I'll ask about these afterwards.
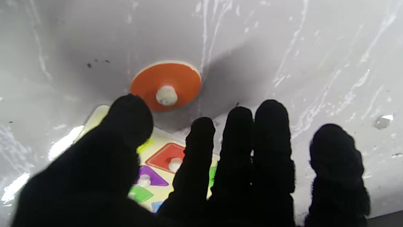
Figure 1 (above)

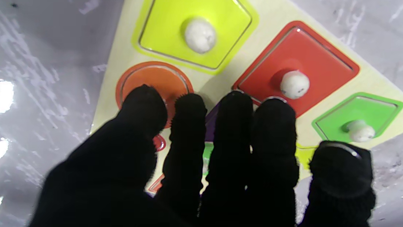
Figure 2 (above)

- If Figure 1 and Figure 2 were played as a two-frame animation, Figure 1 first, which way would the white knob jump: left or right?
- Right.
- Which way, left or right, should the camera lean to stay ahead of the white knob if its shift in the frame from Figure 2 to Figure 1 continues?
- Left.
